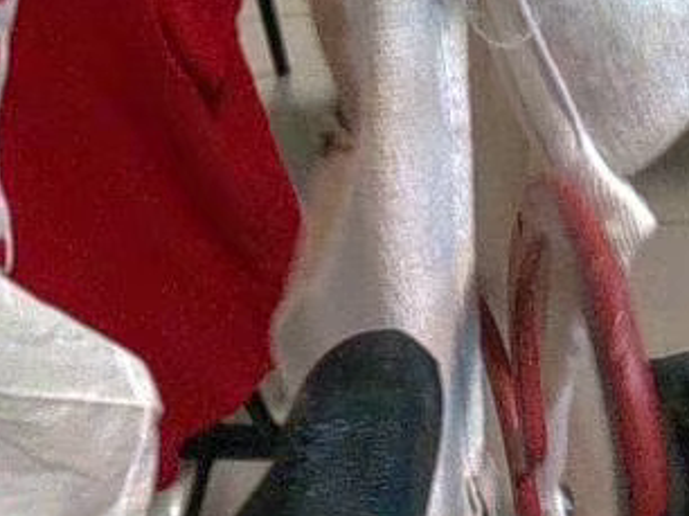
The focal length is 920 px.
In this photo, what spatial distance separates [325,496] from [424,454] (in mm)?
11

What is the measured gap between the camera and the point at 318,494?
69mm

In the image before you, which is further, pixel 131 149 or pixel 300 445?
pixel 131 149

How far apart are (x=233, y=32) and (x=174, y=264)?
18.0 centimetres

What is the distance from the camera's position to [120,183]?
631 mm

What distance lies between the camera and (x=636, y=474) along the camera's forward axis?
7.5cm

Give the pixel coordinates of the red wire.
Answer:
(600, 332)

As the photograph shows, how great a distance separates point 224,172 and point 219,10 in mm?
127

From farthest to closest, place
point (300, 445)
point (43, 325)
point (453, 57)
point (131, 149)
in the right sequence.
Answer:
point (131, 149)
point (43, 325)
point (453, 57)
point (300, 445)

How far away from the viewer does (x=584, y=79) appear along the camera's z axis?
0.107 meters

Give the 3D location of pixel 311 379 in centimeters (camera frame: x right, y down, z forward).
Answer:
(-0.3, 1.2, 8.9)

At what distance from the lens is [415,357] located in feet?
0.294

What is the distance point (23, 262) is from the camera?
0.611 metres

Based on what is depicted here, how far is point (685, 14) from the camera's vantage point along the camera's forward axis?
0.339 ft

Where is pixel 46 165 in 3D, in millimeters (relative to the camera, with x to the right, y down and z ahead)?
(-180, -56, 594)

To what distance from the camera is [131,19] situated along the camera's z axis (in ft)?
1.884
